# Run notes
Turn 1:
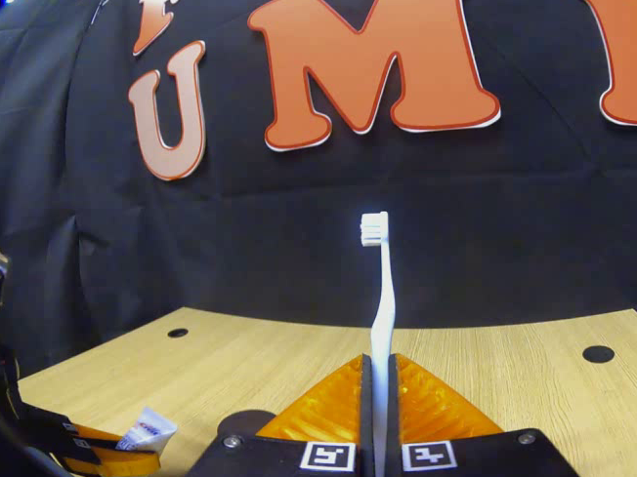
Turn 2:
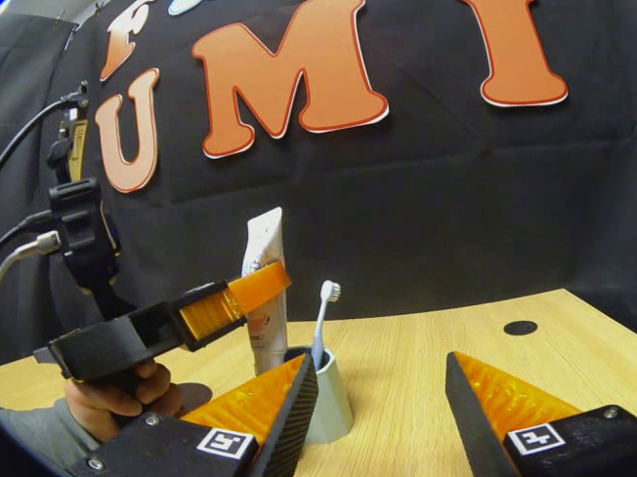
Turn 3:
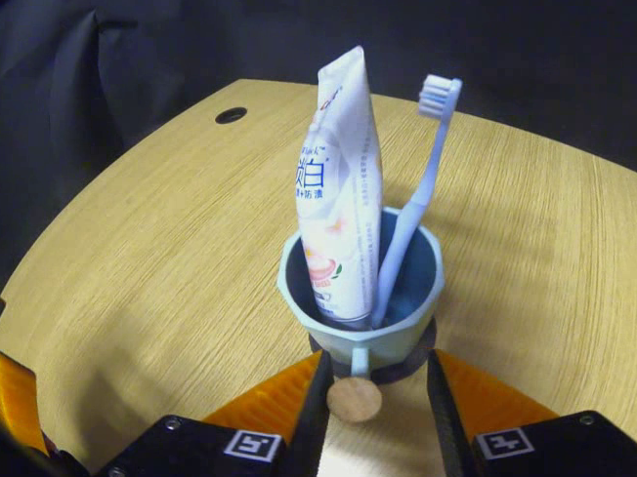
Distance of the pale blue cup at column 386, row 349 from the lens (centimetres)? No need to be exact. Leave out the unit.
13
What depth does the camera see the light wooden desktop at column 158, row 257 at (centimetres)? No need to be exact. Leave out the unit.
29
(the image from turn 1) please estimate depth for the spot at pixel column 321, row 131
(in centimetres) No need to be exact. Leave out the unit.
45
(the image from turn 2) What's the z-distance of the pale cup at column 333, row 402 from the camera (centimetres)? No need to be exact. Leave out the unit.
25
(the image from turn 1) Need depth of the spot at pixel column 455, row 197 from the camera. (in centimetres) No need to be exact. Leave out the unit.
41
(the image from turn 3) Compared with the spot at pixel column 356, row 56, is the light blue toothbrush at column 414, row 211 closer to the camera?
No
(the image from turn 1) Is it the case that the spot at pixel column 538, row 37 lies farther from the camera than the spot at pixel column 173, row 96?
No
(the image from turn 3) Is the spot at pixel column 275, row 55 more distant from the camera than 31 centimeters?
Yes
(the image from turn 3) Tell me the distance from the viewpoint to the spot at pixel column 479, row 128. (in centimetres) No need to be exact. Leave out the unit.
34
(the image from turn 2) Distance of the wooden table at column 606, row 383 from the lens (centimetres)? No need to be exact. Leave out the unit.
18
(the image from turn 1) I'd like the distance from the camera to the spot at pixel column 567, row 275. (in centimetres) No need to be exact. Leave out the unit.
38
